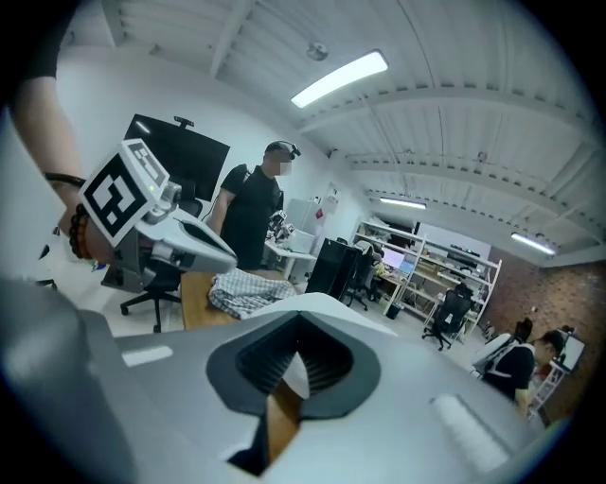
1. What's the depth to the spot at pixel (x=241, y=160)? Give it in meters. Roughly is fine.
2.0 m
2. distance camera the spot at pixel (x=251, y=155)
Give it in meters. Roughly is fine.
2.1 m
3. quick q: the spot at pixel (x=355, y=220) farther from cam than the spot at pixel (x=234, y=236)? (Y/N)
Y
4. How far does the spot at pixel (x=241, y=250) lie from the point of view of this shot? Give it in meters. Roughly is fine.
1.1 m
